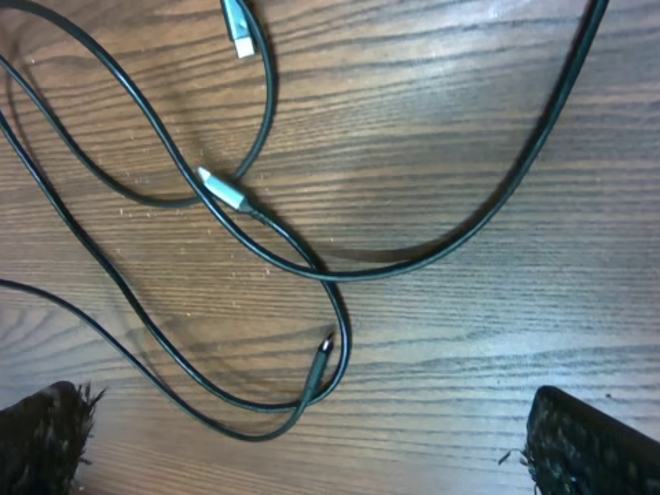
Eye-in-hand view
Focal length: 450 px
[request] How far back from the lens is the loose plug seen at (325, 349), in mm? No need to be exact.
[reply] 235
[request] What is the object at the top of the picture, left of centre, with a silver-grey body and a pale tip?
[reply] It is a connector at the end of a cable.
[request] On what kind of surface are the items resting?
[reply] A brown wood-grain surface
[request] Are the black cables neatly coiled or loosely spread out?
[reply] Loosely spread out
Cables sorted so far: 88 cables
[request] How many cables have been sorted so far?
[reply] 88 cables
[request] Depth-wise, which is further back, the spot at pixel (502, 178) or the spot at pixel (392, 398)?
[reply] spot at pixel (392, 398)
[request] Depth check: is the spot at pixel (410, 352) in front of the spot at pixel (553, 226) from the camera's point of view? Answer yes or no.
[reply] No
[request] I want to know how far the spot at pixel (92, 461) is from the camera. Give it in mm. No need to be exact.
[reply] 375
